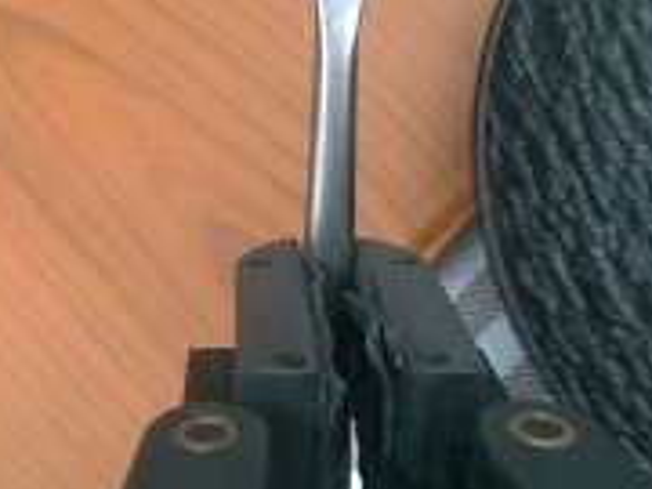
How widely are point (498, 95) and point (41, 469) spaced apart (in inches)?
5.96

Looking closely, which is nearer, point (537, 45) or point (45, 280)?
point (537, 45)

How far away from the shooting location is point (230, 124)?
222 millimetres

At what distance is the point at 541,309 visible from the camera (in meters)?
0.18

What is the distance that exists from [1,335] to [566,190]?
15.4 centimetres

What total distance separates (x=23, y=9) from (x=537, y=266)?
16.7 cm

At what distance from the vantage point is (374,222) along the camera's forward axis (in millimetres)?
214

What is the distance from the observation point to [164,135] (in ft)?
0.73

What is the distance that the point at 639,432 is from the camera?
0.590ft

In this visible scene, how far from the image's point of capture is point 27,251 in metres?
0.22

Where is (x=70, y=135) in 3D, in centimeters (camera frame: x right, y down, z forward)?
(-7.5, -3.2, 22.4)

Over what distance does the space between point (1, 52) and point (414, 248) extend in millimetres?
136

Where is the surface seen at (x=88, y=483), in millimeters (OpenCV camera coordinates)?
(-63, 64, 204)

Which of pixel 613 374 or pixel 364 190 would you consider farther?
pixel 364 190

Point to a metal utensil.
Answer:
(335, 41)

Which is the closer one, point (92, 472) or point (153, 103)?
point (92, 472)

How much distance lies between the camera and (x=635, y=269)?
7.55 inches

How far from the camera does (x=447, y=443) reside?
6.9 centimetres
